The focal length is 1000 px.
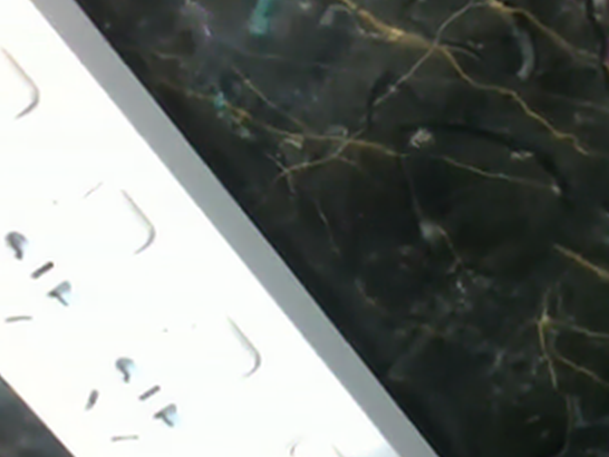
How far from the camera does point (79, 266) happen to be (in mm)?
250

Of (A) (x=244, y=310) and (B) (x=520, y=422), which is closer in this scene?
(A) (x=244, y=310)

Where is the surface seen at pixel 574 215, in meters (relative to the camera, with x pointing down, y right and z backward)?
(-0.003, 0.070, -0.259)

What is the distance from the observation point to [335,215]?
0.879 feet

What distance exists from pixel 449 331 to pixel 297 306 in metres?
0.046

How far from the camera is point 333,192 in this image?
26.6 cm

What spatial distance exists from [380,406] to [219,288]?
5.6 cm

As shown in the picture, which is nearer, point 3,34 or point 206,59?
point 3,34

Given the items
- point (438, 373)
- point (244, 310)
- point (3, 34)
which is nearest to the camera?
point (3, 34)

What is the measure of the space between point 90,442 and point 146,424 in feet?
0.055

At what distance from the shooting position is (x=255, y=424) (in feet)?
0.865

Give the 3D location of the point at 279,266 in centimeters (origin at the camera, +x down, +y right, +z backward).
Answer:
(1.0, -0.6, -26.4)

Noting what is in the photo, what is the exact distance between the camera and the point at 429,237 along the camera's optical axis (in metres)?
0.267

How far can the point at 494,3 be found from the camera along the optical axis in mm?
242

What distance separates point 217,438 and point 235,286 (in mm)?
45

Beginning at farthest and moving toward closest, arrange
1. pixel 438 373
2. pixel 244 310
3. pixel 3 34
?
1. pixel 438 373
2. pixel 244 310
3. pixel 3 34

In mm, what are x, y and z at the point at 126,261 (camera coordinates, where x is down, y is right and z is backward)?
(8, -44, -248)

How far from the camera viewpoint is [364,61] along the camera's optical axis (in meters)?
0.252

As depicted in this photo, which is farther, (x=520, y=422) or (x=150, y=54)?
(x=520, y=422)

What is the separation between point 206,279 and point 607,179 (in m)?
0.104

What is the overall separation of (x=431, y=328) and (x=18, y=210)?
0.113m

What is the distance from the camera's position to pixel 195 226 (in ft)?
0.798

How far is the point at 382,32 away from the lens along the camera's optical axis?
0.248m
